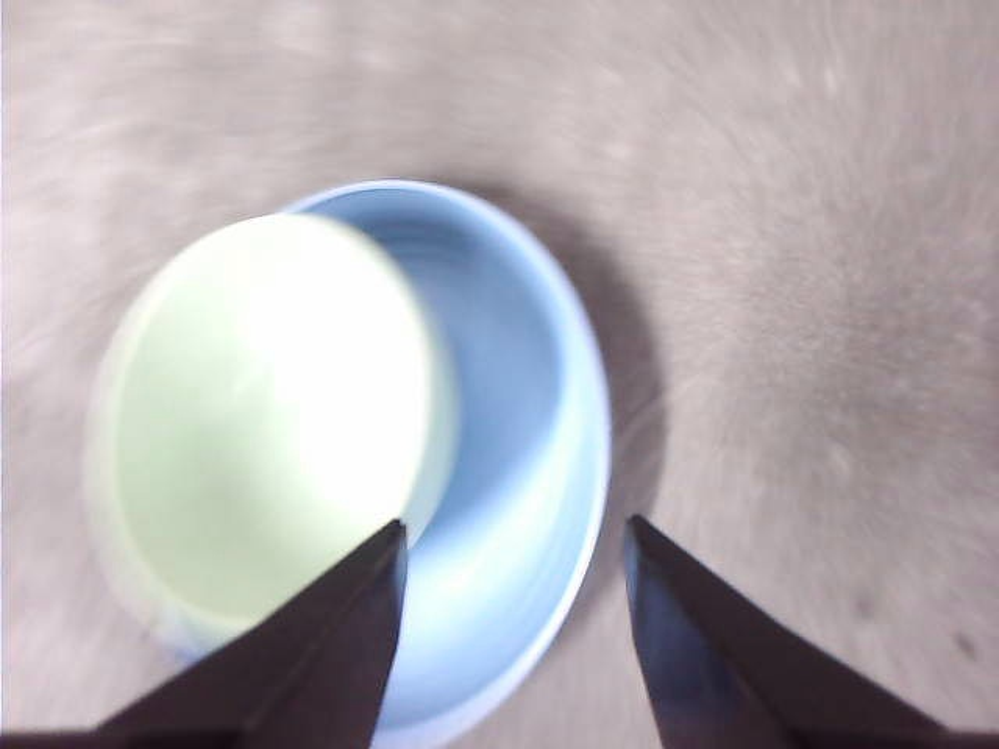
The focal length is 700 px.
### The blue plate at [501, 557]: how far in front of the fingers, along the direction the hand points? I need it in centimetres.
9.2

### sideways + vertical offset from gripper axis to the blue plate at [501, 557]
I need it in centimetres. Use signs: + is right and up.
-0.4, -7.1

